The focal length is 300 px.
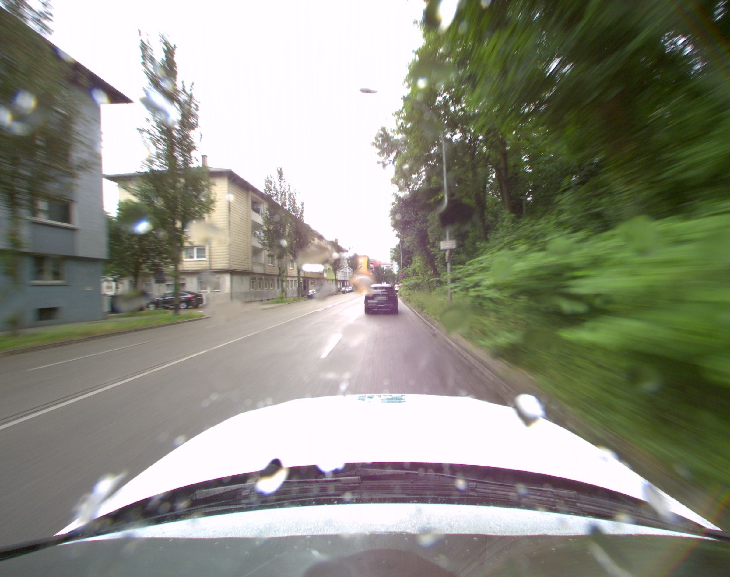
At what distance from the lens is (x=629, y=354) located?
2.29m

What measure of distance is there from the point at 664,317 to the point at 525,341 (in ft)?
9.48

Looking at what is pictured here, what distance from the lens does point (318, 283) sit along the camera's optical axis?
213 feet

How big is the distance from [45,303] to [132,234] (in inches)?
231

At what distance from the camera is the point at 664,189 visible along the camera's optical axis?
5616mm

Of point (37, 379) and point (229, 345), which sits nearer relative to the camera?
point (37, 379)

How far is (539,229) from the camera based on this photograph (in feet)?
41.0

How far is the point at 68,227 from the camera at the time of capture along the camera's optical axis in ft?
49.2

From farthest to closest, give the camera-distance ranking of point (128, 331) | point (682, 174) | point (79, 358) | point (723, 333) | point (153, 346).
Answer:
1. point (128, 331)
2. point (153, 346)
3. point (79, 358)
4. point (682, 174)
5. point (723, 333)

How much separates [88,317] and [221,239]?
14963 millimetres

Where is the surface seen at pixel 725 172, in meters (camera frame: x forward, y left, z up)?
(4.13, -5.37, 1.70)

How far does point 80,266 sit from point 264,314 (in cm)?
917

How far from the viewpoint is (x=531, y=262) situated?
13.5 ft

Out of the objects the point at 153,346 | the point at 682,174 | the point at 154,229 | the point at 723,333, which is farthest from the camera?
the point at 154,229

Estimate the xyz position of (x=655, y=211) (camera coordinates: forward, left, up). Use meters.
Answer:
(5.52, -5.71, 1.50)

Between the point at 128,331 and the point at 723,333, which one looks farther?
the point at 128,331

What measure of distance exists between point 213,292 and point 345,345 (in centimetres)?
2324

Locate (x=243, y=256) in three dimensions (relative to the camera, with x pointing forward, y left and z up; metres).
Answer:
(32.34, 13.02, 3.41)

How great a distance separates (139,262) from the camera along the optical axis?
1972 cm

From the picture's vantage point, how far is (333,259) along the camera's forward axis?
215 ft

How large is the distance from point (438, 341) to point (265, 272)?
32871 millimetres

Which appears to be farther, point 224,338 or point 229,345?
point 224,338

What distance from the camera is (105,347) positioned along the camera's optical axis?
30.2ft
